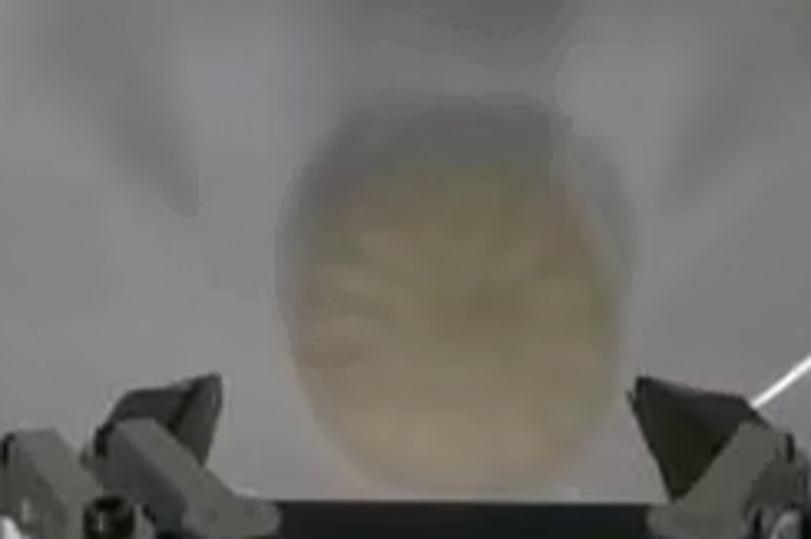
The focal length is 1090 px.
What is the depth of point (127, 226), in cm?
27.5
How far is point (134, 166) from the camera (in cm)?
27.5
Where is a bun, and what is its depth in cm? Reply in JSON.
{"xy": [451, 302], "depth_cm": 28.0}
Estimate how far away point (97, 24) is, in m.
0.27
